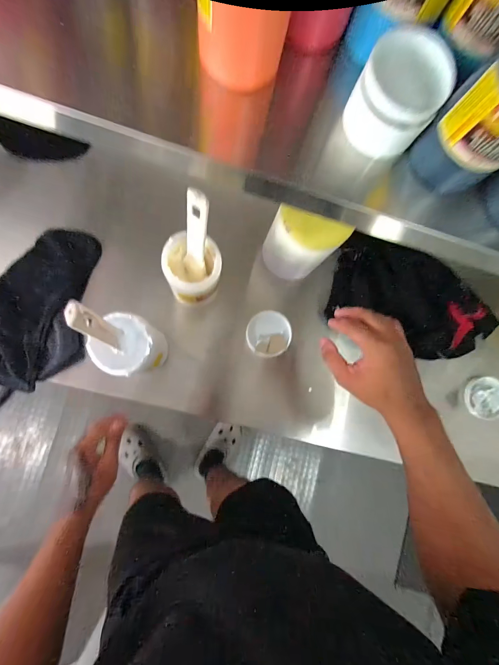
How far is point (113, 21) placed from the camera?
401mm

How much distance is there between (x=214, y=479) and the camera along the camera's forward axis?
41.45 inches

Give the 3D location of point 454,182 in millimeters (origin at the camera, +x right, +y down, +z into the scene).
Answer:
(250, -183, 364)

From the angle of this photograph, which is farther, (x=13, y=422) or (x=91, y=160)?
(x=13, y=422)

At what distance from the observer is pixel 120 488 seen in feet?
3.784

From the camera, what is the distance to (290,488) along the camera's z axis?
1390 mm

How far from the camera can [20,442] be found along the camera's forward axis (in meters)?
1.247

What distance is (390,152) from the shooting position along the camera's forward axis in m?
0.376

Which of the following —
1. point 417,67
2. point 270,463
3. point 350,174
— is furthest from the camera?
point 270,463

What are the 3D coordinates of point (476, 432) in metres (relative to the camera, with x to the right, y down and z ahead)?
(0.518, 0.229, 0.682)

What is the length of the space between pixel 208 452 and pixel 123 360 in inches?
38.30

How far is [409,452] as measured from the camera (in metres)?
0.360

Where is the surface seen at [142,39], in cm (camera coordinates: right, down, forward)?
(-15.0, -41.1, 41.9)

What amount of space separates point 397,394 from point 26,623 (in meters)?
0.519

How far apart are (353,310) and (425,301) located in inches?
13.67

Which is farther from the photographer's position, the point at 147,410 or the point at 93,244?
the point at 147,410

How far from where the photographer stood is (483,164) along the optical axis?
12.36 inches

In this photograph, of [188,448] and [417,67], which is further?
[188,448]

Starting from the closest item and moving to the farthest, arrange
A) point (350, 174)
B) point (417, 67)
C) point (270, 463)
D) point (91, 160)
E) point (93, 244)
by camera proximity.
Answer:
point (417, 67)
point (350, 174)
point (93, 244)
point (91, 160)
point (270, 463)

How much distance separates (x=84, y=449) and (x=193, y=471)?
0.936 m

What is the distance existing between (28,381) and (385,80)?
707 millimetres

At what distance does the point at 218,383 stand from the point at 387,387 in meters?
0.997

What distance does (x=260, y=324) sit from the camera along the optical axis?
615 millimetres
